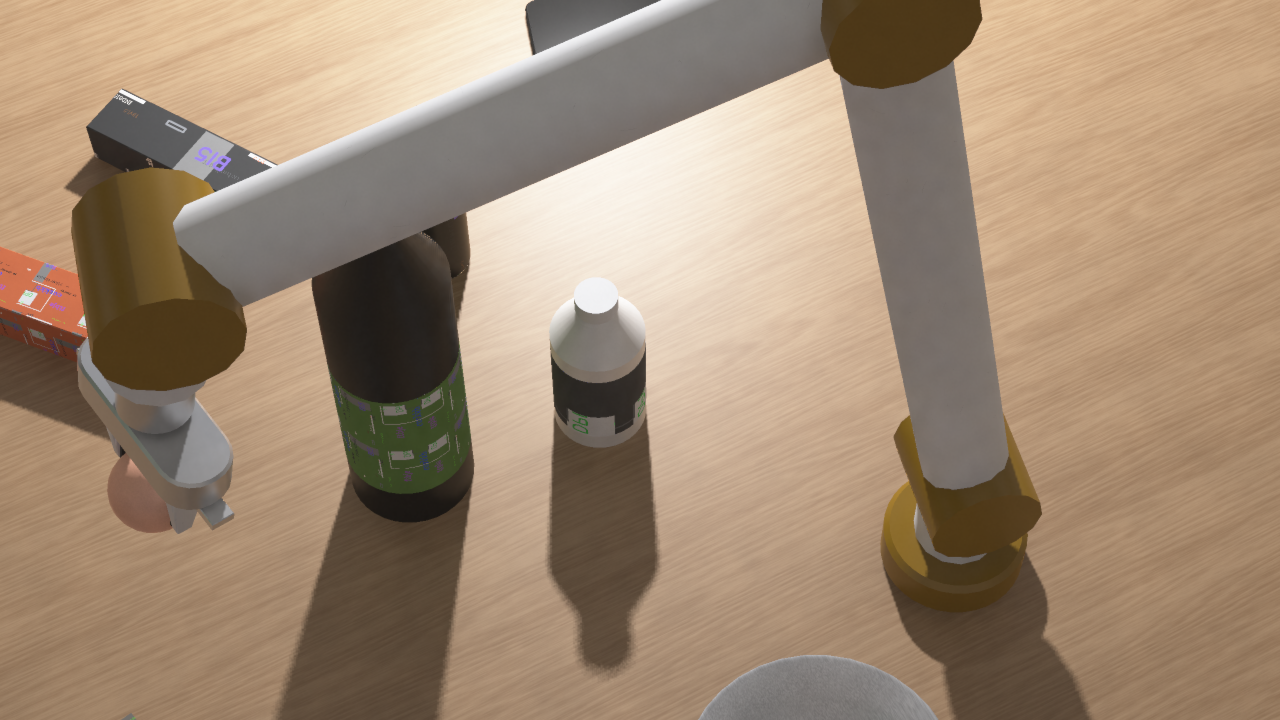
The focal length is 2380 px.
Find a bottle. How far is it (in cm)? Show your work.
Position in the image: (398, 378)
Endpoints: (333, 394), (462, 368)
Size in the image = √((462 - 333)² + (394 - 368)²) = 132 px
True size ≈ 8.6 cm
Depth = focal length · true size / size in the image = 2380 · 8.6 / 132 = 155.1 cm
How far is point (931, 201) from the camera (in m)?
1.252
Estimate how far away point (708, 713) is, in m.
1.566
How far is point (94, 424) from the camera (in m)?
1.720
